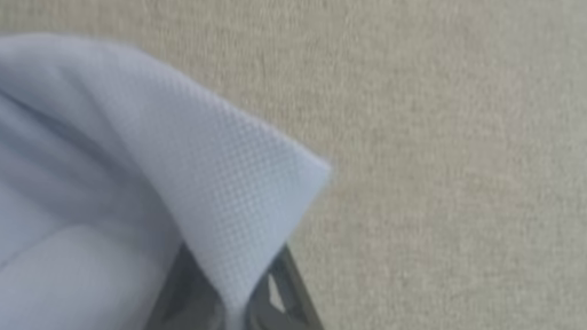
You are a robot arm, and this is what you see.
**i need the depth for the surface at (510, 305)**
about 8.4 in

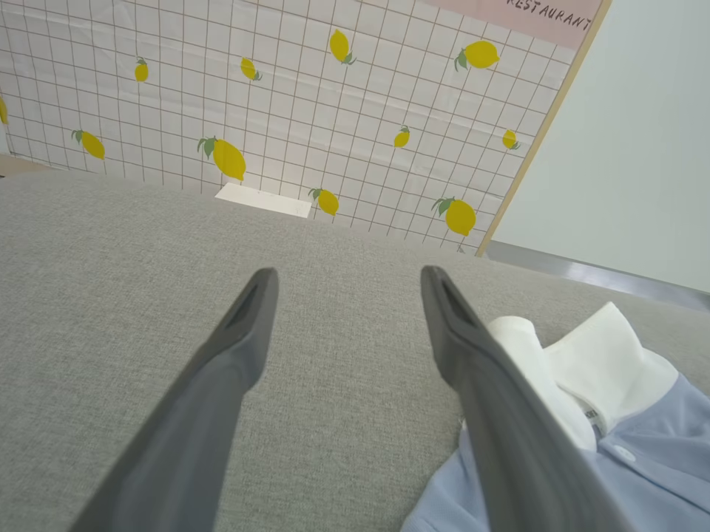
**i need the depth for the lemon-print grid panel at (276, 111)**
about 31.2 in

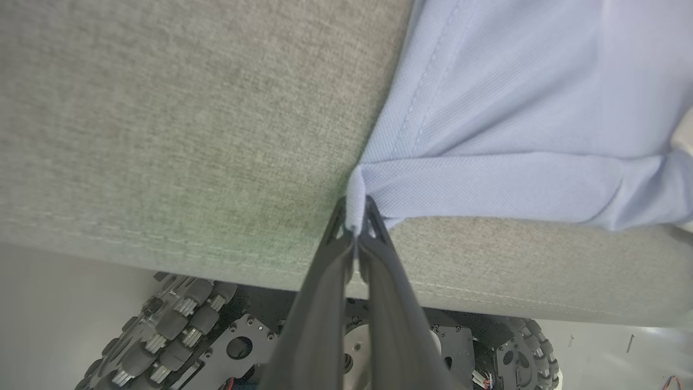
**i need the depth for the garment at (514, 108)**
about 4.2 in

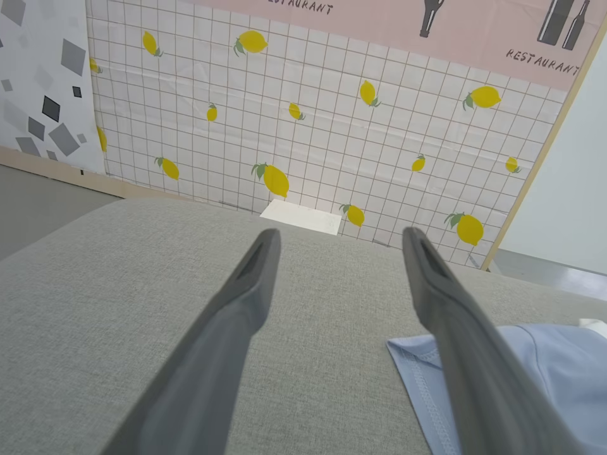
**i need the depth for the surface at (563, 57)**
about 24.7 in

